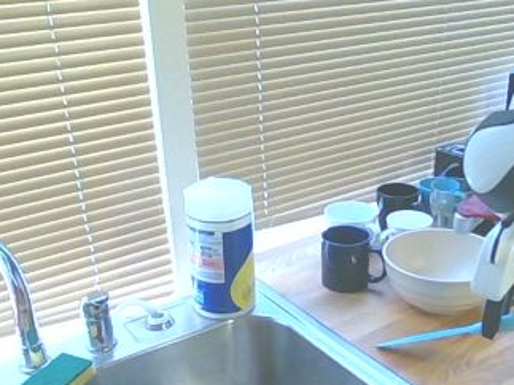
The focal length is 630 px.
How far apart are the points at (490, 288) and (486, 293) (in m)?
0.009
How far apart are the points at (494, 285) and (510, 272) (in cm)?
3.1
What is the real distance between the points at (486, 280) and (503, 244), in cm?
4.6
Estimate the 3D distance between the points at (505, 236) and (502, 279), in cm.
4.8
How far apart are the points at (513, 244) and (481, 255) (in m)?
0.04
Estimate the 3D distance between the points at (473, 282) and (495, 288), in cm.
2.5
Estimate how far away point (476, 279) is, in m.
0.72
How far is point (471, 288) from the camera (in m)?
0.73
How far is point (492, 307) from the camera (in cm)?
80.2
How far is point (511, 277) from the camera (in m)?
0.74
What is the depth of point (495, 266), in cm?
70.2
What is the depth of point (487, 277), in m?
0.71
